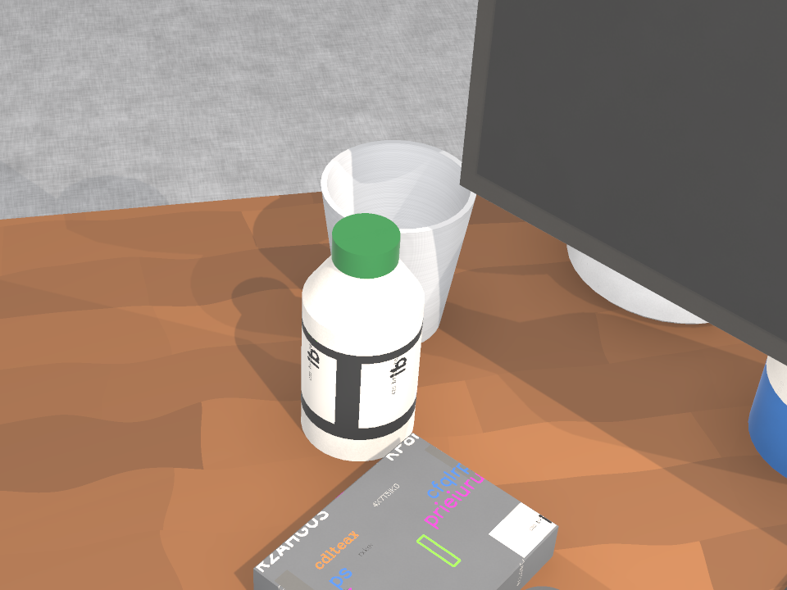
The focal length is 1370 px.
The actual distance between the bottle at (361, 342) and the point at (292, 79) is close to 173.5 cm.
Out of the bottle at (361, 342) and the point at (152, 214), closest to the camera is the bottle at (361, 342).
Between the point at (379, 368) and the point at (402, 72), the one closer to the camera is the point at (379, 368).
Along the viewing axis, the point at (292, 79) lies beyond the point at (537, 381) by 158.7 cm.
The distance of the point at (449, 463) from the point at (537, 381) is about 9.5 cm.
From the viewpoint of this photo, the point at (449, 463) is 62.4 cm away.
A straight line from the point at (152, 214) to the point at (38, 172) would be 133.5 cm long.
